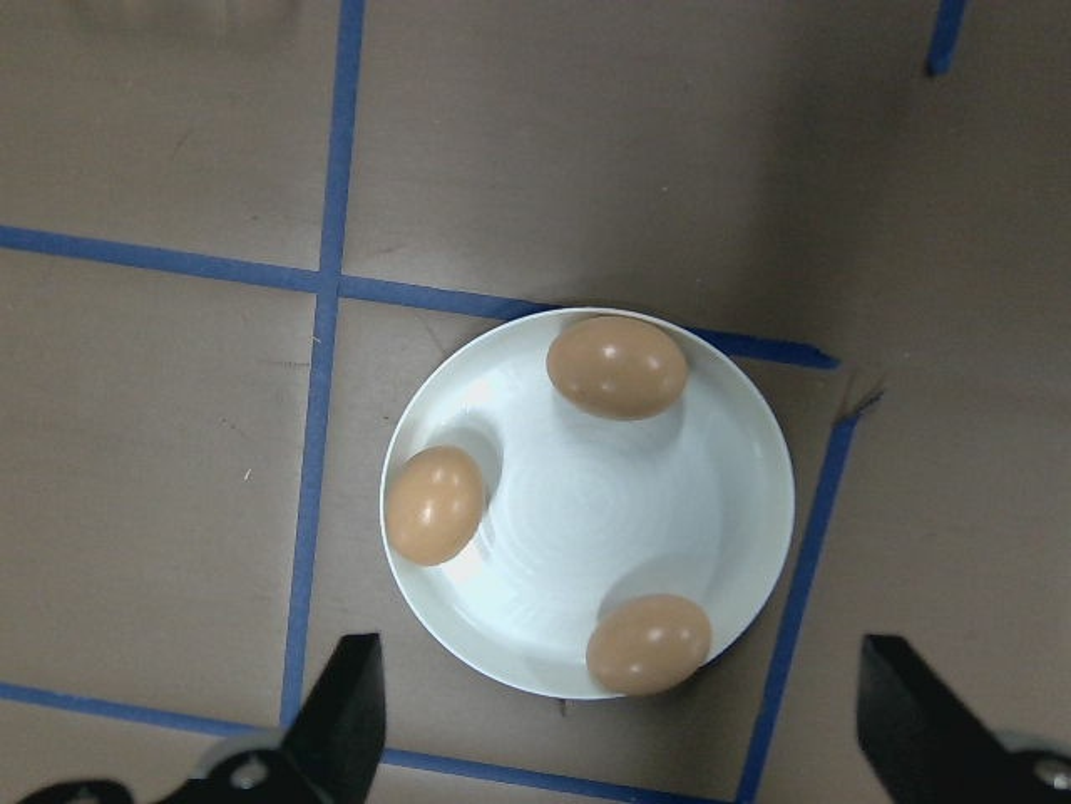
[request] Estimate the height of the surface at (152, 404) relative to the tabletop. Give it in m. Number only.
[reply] 0.000
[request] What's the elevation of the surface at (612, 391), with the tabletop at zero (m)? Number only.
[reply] 0.036
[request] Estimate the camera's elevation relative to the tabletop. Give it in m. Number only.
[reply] 0.342
